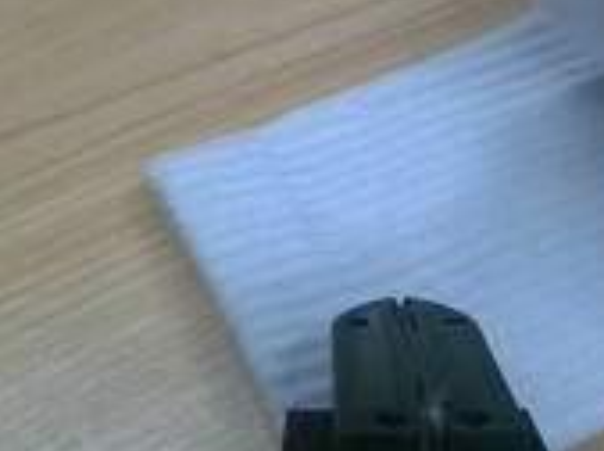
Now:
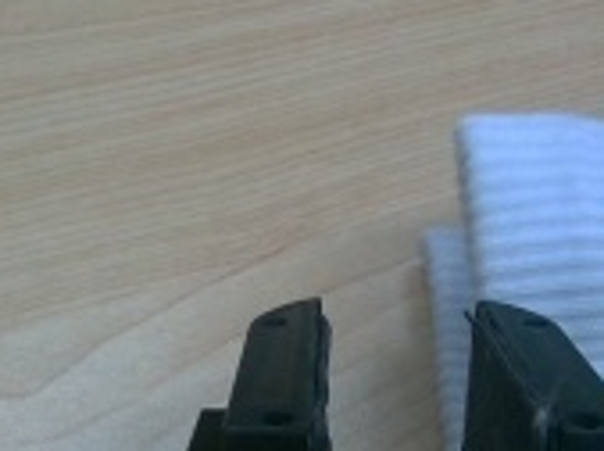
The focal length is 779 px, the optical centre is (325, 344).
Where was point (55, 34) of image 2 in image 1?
out of view
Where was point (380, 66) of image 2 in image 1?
[105, 321]
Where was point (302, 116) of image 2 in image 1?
out of view
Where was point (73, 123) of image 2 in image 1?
out of view
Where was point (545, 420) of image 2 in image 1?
on the gripper
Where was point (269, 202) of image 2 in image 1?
out of view
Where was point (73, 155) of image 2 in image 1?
out of view
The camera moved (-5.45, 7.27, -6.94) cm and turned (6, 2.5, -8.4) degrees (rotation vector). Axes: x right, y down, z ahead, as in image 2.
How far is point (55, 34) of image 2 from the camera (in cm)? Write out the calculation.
Match in image 1: out of view, so can't triangulate
Depth ≈ 19.4 cm
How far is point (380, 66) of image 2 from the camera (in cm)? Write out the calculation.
Match in image 1: (105, 321)
Lens distortion: small
Without the rotation = (105, 321) rotated by (-6, -2.5, 8.4) degrees = (68, 368)
Parallax in x = 68 − 380 = -312 px
Pixels from centre = 68 − 325 = -257 px
Depth = (focal length × move right − pixels from centre × move ahead) / parallax = (779 × (-5.45) − (-257) × (-6.94)) / (-312) = (-4245.55 − 1783.58) / (-312) = -6029.13 / (-312) = 19.3 cm
